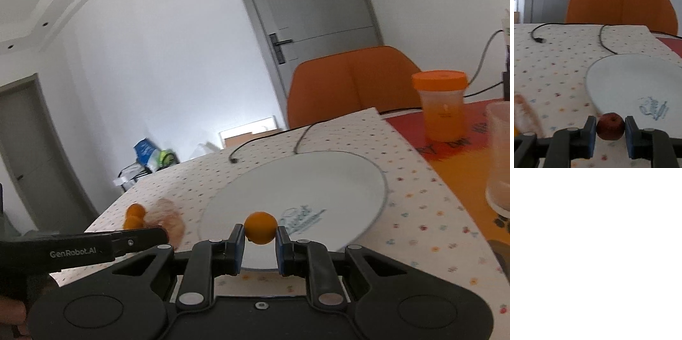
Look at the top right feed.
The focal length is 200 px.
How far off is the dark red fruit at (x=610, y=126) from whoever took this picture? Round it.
Its depth is about 5 inches.
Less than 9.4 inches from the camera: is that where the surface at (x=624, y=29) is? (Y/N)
N.
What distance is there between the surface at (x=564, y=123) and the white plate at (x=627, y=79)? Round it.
Just about 5 inches.
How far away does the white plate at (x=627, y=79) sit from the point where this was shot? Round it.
Approximately 13 inches.
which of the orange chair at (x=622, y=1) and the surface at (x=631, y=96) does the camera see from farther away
I'd go with the orange chair at (x=622, y=1).
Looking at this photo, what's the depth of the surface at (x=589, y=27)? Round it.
About 22 inches from the camera.
